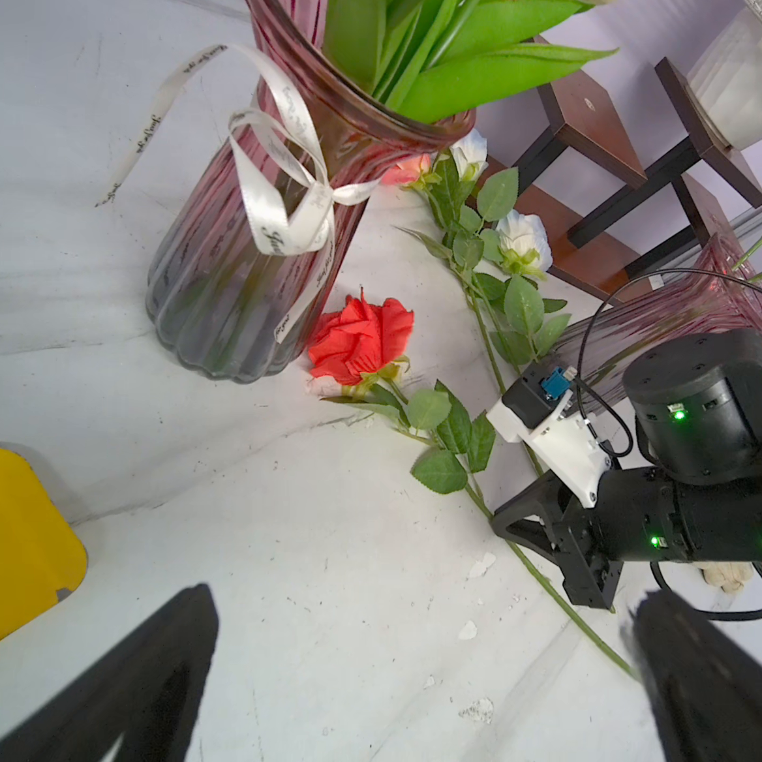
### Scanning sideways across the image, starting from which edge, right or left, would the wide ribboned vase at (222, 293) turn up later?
right

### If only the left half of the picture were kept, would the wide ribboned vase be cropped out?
no

